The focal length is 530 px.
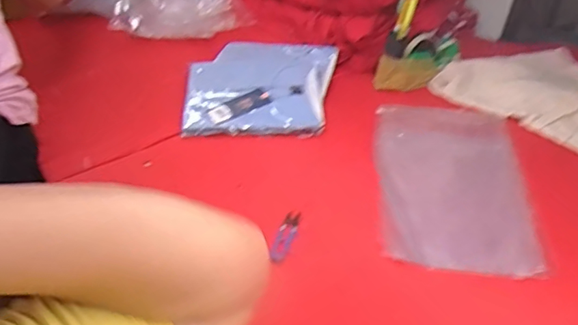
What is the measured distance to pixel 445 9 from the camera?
1.206 meters

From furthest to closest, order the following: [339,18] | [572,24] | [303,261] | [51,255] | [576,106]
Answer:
[572,24], [339,18], [576,106], [303,261], [51,255]

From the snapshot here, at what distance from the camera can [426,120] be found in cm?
101.5

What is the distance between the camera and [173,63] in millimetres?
1147

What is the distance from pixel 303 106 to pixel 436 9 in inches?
16.96

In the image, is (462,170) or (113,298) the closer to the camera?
(113,298)

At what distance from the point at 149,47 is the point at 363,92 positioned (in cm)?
48.4

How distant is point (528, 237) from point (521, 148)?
23.0 centimetres

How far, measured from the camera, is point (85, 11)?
1.274m

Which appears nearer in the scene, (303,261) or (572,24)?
(303,261)

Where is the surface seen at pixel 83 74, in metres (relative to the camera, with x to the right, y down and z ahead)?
(-0.436, -0.187, 1.111)

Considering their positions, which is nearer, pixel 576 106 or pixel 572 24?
pixel 576 106

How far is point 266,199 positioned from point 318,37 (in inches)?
19.64

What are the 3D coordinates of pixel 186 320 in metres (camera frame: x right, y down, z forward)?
(-0.056, 0.086, 0.286)

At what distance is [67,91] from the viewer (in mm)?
1072

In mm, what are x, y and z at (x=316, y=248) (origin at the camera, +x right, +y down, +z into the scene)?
(40, 124, 756)

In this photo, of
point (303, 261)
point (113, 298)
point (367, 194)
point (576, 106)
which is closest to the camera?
point (113, 298)

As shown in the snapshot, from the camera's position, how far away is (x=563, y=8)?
164.2cm

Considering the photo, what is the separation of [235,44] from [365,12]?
306 millimetres

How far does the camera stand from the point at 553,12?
164.2 centimetres

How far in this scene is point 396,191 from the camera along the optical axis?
84.0 centimetres

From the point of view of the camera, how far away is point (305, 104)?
1.002 meters

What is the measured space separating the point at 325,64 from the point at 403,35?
18.9cm
